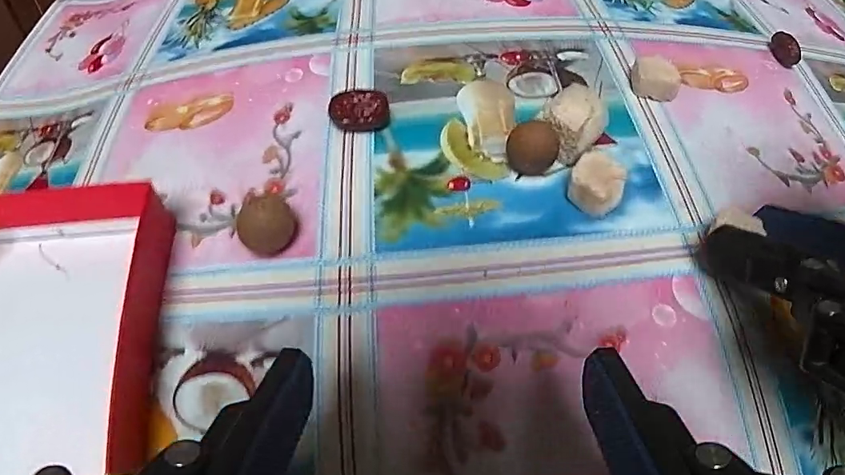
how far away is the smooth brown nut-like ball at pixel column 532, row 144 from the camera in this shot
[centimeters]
19.0 centimeters.
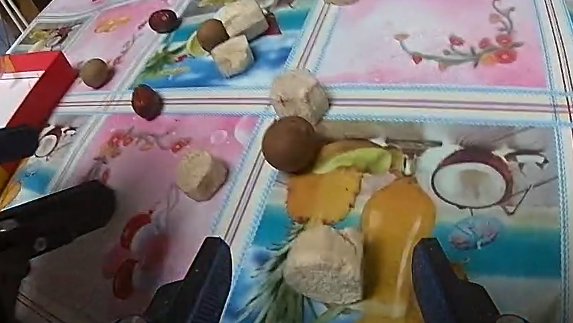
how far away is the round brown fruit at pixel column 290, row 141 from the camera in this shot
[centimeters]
17.2 centimeters.
